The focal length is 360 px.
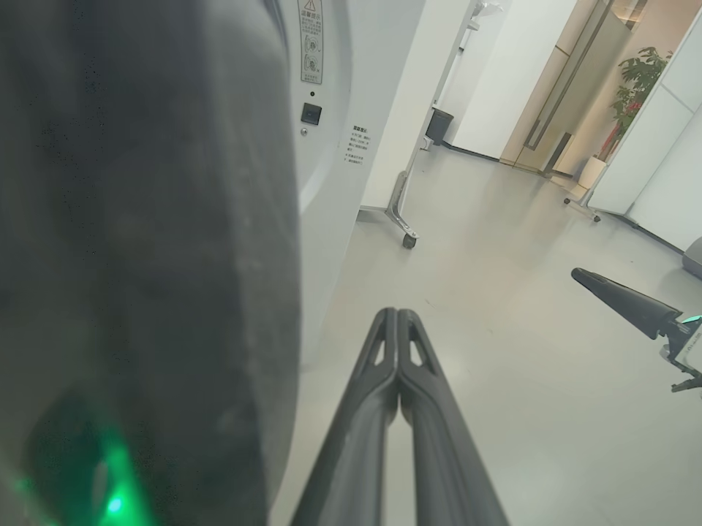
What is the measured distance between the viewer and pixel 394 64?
0.334m

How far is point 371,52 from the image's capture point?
323 millimetres

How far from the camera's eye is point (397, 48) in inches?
12.87

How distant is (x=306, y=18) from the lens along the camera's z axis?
0.301 metres

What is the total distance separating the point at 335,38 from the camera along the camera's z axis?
31.2cm

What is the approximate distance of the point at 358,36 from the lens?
12.36 inches

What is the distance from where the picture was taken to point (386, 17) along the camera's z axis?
309mm

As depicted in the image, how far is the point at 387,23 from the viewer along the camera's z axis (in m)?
0.312

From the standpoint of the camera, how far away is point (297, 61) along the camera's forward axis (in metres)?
0.322

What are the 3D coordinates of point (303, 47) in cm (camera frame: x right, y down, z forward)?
(-4.1, -18.9, 31.4)
